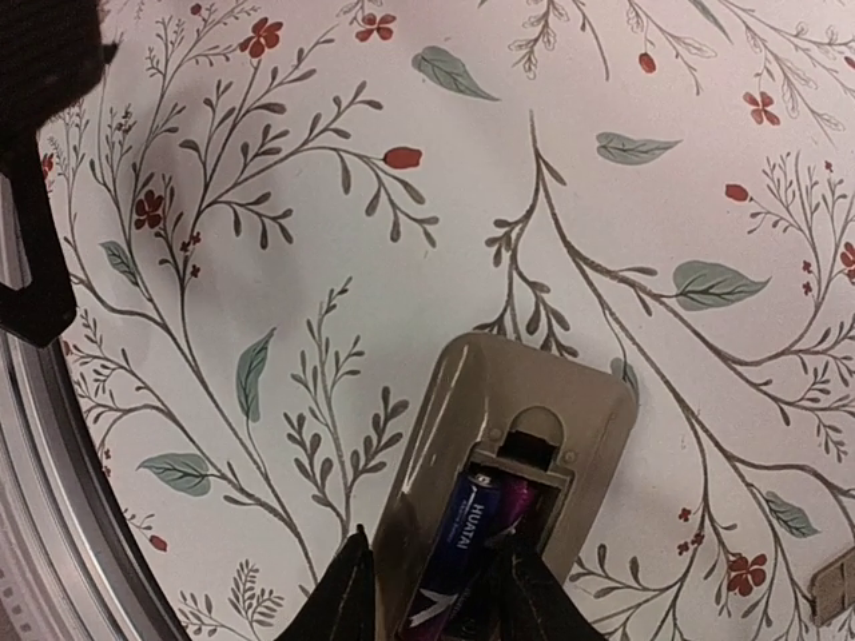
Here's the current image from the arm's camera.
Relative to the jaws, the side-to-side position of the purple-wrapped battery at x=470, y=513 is 0.008 m right.
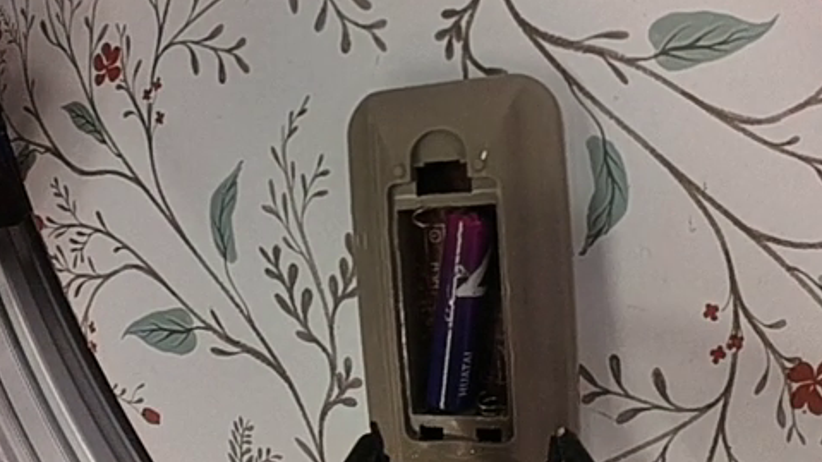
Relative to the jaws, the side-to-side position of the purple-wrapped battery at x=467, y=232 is 0.001 m right.
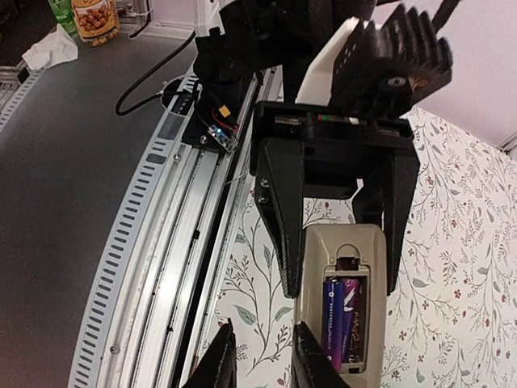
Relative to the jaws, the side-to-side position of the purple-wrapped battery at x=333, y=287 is 0.034 m right.
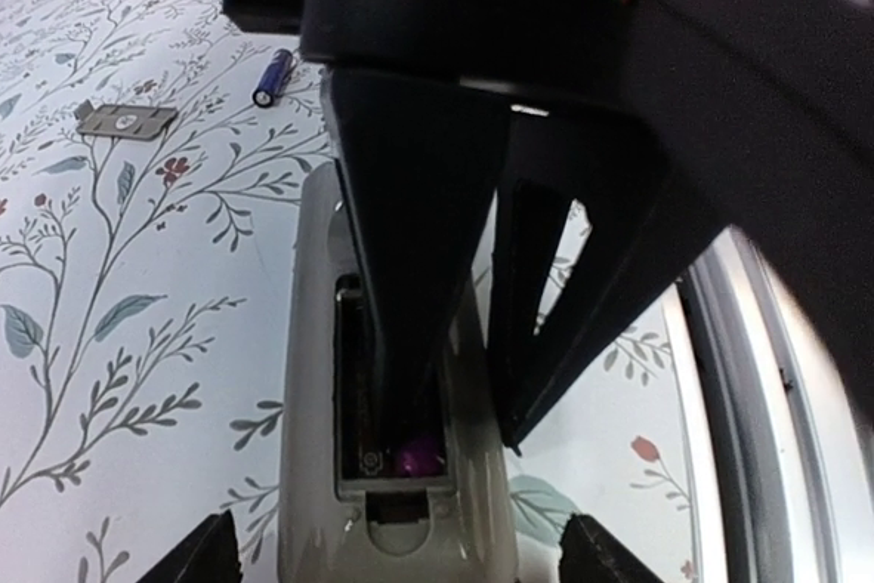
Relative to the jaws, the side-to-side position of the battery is 0.058 m left.
